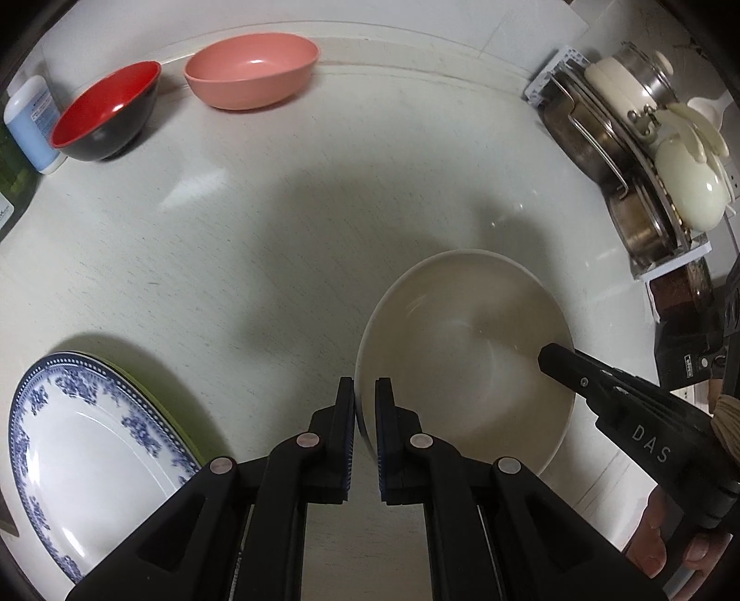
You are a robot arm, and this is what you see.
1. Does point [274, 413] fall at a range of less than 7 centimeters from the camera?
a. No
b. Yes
a
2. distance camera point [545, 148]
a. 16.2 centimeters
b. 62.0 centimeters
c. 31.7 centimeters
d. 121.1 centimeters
c
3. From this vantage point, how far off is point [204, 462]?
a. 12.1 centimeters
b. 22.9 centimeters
a
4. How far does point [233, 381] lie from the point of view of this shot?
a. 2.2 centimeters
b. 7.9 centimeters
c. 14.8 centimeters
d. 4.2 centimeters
c
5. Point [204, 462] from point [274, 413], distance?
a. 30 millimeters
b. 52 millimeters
b
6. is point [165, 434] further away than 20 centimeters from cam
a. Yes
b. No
b
